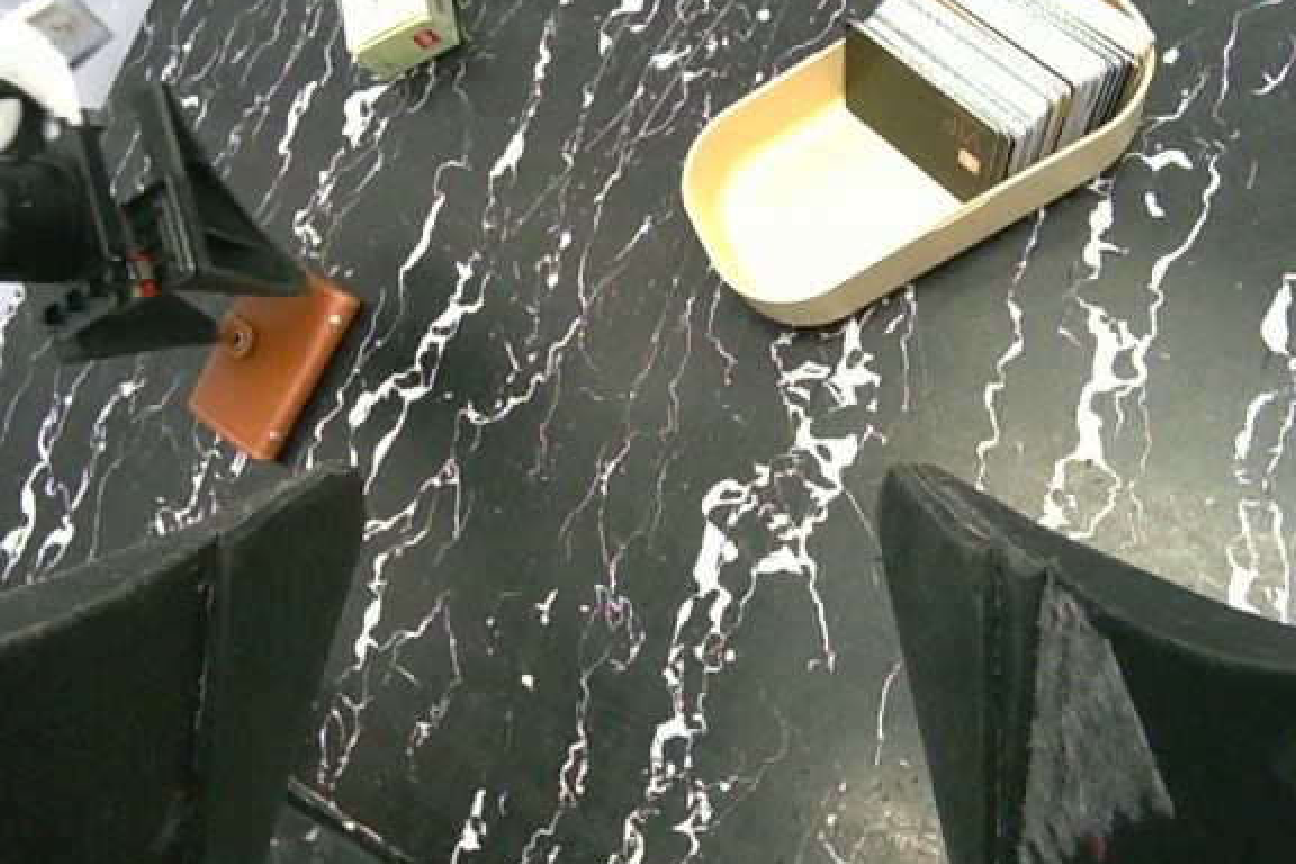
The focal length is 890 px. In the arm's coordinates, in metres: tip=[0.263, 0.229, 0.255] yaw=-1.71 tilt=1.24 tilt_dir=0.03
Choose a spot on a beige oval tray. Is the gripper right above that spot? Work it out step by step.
Beige oval tray: at (813, 217)
Going straight down, the gripper lands at: (882, 587)
Error right in the image ≈ -0.015 m
Error up in the image ≈ 0.166 m
Image right, in the arm's axes = (cos(yaw), sin(yaw)) = (cos(-1.71), sin(-1.71)) = (-0.139, -0.990)
Image up, in the arm's axes = (-sin(yaw), cos(yaw)) = (0.990, -0.139)
Move = error right × image right + error up × image up = -0.015 × (-0.139, -0.990) + 0.166 × (0.990, -0.139) = (0.166, -0.008) m
New position = tip + move = (0.263, 0.229) + (0.166, -0.008) = (0.429, 0.221) m
Distance to move = √(0.166² + (-0.008)²) = 0.166 m
Lined up (within 0.02 m)? 0.166 ≥ 0.02, so no
